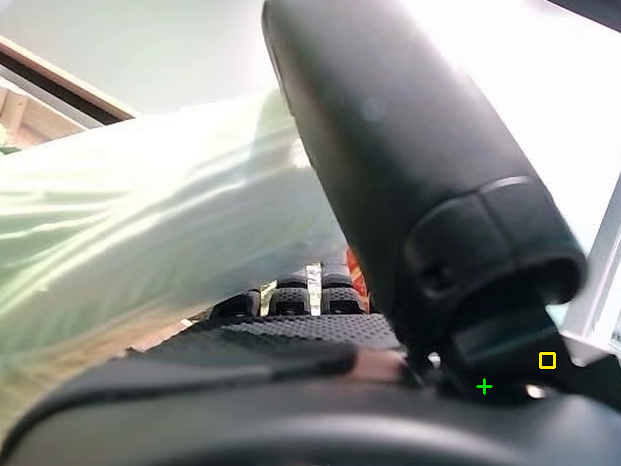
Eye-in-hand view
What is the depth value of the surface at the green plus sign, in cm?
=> Approx. 5.6 cm.
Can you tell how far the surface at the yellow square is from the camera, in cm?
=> Approx. 5.5 cm.
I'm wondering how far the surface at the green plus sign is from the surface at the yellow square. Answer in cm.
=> Approx. 1.1 cm.
